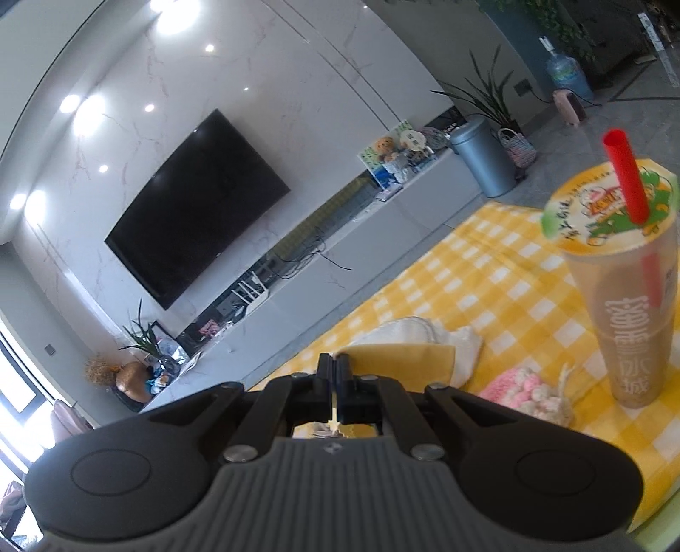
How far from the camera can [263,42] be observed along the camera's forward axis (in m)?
1.497

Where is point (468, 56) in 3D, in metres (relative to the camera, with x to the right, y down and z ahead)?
(0.881, -1.515, 1.571)

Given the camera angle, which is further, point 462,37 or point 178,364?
point 178,364

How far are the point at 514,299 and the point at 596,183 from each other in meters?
0.249

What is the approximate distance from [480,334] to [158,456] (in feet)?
1.234

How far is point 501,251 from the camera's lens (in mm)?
444

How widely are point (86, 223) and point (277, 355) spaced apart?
173.2 centimetres

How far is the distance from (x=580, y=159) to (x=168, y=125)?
2.349 metres

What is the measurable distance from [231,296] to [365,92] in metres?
1.560

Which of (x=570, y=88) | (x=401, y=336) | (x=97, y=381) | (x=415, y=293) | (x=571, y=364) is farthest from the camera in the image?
(x=97, y=381)

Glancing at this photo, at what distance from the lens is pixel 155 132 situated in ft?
5.388

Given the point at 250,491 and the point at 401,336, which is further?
the point at 401,336

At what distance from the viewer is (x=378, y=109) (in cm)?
170.2

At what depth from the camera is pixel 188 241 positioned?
1822 mm

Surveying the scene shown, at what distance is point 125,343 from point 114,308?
1.017 ft

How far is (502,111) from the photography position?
4.991 ft

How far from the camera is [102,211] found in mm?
1782

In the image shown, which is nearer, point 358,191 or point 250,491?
point 250,491

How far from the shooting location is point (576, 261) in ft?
0.397

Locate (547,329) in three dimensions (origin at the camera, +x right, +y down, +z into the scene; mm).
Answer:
(227, 47, 284)

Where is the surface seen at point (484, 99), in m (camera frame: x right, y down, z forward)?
(0.908, -1.130, 1.538)

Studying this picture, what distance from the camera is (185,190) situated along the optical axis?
1.706 m

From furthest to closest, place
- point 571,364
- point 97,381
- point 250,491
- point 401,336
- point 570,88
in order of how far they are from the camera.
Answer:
point 97,381 > point 570,88 > point 401,336 > point 571,364 > point 250,491
